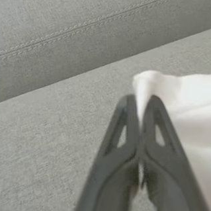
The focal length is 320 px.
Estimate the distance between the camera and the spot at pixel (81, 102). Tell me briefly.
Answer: Approximately 0.276 m.
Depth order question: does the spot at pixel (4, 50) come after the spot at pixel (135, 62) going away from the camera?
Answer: yes
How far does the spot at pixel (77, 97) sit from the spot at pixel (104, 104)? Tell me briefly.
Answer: It comes to 0.028 m.
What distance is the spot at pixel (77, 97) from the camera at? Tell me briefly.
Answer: 0.283 m from the camera.
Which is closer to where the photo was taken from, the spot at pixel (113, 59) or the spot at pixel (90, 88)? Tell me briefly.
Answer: Should be the spot at pixel (90, 88).
